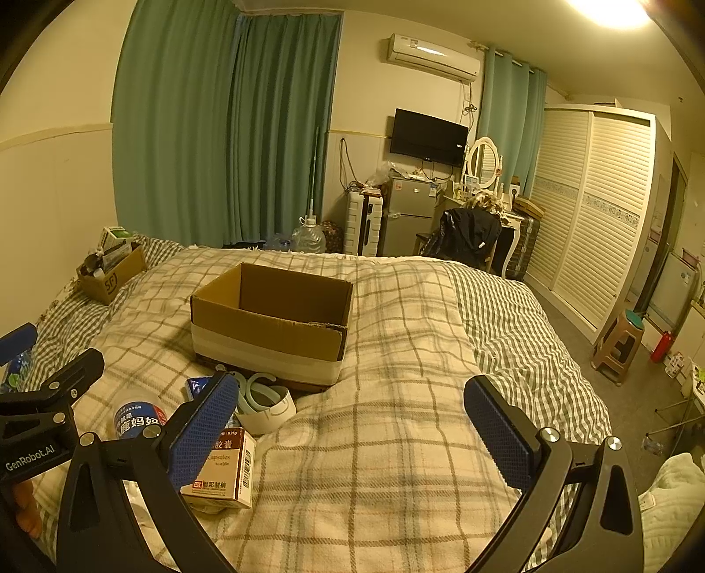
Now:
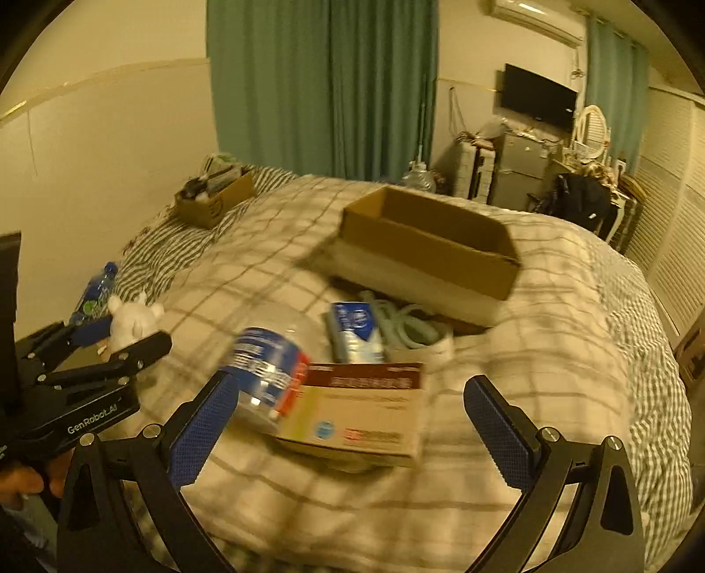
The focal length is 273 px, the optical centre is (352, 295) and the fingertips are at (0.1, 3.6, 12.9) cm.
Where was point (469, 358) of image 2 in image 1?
[302, 417]
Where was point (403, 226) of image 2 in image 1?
[237, 309]
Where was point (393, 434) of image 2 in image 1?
[221, 483]
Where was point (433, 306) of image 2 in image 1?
[275, 374]
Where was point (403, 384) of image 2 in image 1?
[227, 445]
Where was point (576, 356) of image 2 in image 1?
[413, 403]
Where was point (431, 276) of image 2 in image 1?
[266, 349]
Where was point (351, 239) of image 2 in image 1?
[200, 323]
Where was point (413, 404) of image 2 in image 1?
[233, 460]
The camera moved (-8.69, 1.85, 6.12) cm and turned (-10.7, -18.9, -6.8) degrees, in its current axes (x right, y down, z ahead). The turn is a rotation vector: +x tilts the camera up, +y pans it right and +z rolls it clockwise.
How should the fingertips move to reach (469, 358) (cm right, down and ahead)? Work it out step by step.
Match in image 1: (302, 417)
Lens distortion: too large to triangulate
Depth by eye ~ 25.1 cm
Right of the camera ~ 11.7 cm
Down from the camera ~ 6.3 cm
Offset = (right, down, depth) - fingertips = (11.7, 6.3, 25.1) - (0.1, 3.6, 12.9) = (11.6, 2.7, 12.2) cm
Between the fingers? no
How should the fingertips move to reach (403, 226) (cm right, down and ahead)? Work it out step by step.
Match in image 1: (237, 309)
Lens distortion: too large to triangulate
Depth by eye ~ 28.4 cm
Right of the camera ~ 5.5 cm
Down from the camera ~ -7.4 cm
Offset = (right, down, depth) - fingertips = (5.5, -7.4, 28.4) - (0.1, 3.6, 12.9) = (5.4, -11.0, 15.5) cm
Between the fingers? no
